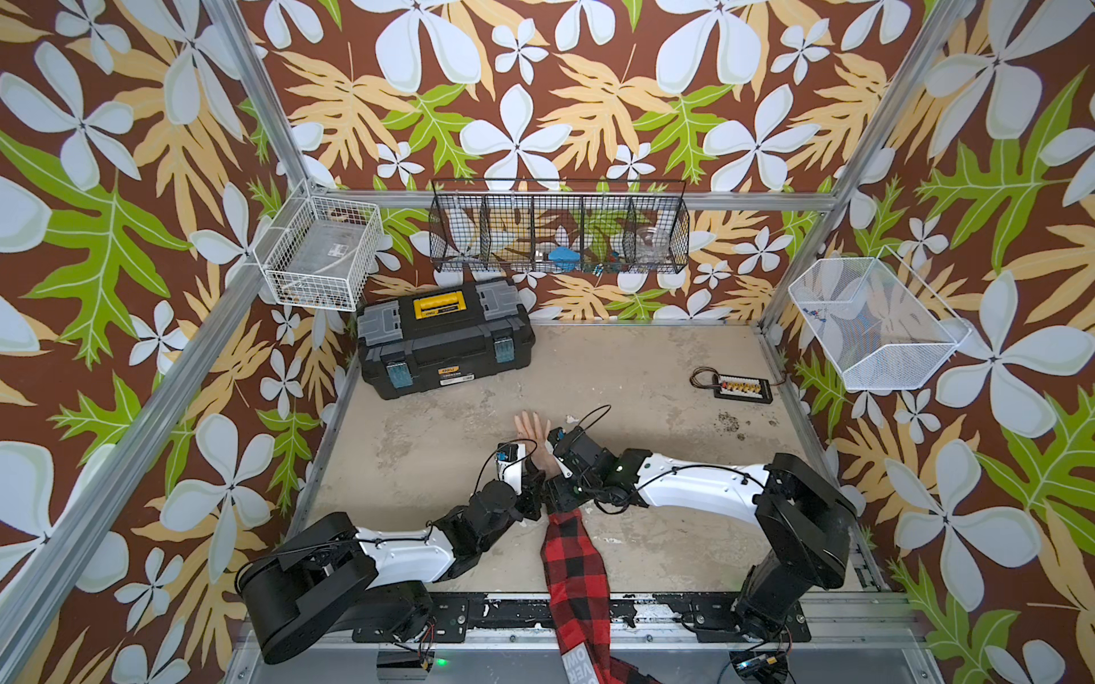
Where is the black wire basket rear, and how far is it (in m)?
(515, 226), 0.995 m
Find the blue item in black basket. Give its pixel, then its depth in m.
(566, 259), 0.958 m
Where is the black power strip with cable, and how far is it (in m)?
(743, 389), 1.070 m
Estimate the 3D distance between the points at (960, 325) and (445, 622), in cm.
99.4
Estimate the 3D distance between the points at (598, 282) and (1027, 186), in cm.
78.5
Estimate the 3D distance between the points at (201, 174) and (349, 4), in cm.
37.1
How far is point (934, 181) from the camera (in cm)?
72.3
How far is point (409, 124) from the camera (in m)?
0.837
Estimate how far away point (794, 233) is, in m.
1.041
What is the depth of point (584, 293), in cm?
119.0
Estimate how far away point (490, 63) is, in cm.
75.6
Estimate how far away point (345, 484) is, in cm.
92.8
